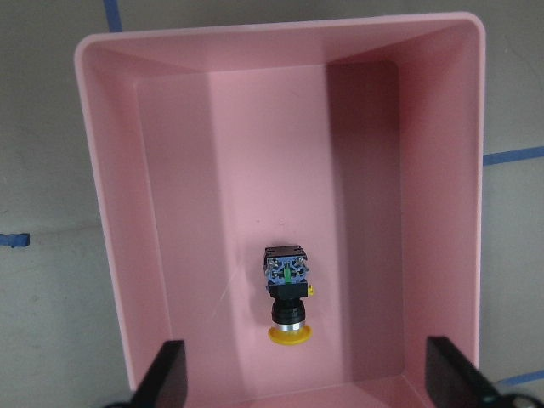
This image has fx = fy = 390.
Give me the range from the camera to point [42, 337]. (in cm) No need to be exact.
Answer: About 34cm from the camera.
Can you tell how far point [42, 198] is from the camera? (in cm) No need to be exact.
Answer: Around 32cm.
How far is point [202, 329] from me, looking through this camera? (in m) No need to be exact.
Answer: I'd estimate 0.35m.
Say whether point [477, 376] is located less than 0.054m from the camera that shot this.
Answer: no
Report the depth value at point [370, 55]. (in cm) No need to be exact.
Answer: It's roughly 31cm from the lens.
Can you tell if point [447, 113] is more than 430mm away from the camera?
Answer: no
